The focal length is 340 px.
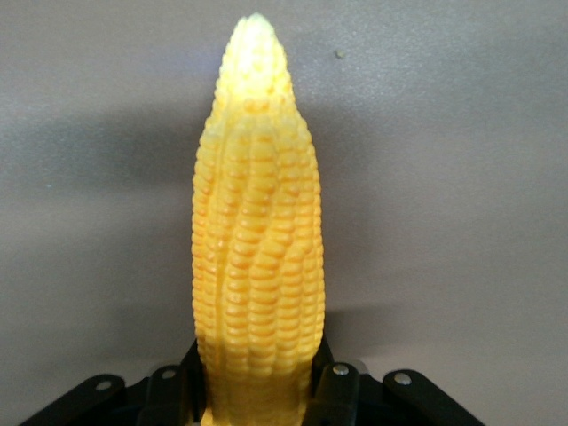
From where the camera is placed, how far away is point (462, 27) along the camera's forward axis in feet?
0.396

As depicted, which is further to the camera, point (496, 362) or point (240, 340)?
point (496, 362)

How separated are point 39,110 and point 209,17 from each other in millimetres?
72

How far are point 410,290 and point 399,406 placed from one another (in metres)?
0.061

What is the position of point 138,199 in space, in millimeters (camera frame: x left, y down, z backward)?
(59, -6, -138)

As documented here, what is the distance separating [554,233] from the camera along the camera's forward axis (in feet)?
0.472

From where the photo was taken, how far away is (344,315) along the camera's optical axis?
0.506 feet

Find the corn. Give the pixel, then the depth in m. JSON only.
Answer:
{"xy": [257, 248], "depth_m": 0.103}

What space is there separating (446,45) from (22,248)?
186 millimetres

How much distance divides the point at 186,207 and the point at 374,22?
0.322 ft

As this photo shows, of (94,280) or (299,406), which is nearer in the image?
(299,406)

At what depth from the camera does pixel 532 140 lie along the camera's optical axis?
13.3cm

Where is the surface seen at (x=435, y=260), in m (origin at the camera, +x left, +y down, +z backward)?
(-0.064, 0.020, -0.147)

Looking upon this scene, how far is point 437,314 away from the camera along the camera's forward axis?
154mm

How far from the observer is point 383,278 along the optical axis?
149 millimetres

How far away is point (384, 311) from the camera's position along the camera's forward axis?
0.504 feet

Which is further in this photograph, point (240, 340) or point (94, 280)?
point (94, 280)

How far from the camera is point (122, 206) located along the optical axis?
0.454 ft
